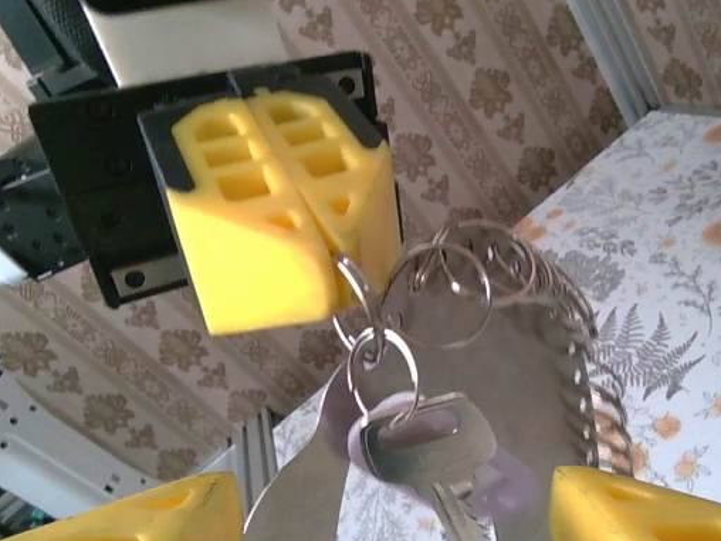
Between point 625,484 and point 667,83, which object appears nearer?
point 625,484

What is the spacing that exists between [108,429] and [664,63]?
935 mm

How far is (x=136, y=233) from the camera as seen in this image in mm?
169

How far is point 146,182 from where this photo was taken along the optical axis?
163 mm

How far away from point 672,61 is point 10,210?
2.577ft

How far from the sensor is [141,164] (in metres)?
0.16

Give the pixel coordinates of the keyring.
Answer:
[413, 411]

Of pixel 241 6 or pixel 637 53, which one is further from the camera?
pixel 637 53

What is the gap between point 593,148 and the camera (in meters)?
0.84

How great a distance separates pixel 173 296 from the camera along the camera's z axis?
76.7 centimetres

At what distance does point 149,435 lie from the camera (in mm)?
825

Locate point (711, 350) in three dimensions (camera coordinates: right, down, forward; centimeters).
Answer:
(28.9, 6.5, 43.7)

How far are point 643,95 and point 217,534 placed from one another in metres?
0.89

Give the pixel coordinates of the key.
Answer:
(427, 457)

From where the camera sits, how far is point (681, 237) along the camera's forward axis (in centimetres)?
55.0

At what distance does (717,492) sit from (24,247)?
441mm

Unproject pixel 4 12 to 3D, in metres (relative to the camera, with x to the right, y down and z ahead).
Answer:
(-0.134, -0.097, 0.217)

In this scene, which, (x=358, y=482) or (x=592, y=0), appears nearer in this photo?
(x=358, y=482)

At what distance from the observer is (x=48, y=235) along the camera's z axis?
0.26 metres
